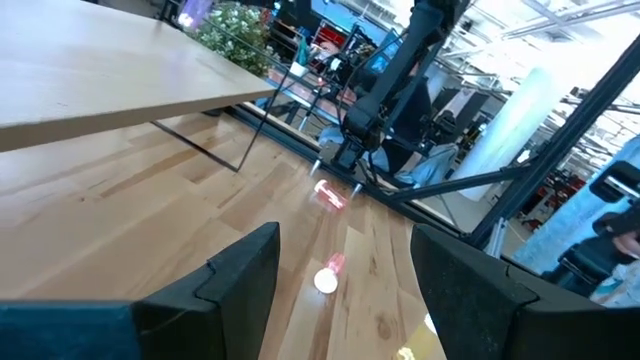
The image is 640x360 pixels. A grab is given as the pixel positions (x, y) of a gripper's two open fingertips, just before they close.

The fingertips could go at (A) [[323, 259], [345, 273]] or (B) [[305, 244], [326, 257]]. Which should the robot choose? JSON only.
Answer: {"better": "A", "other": "misses"}

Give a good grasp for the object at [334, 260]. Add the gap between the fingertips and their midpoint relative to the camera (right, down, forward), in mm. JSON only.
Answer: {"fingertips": [[313, 265], [341, 287]], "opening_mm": 43, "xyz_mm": [6, 113, 392]}

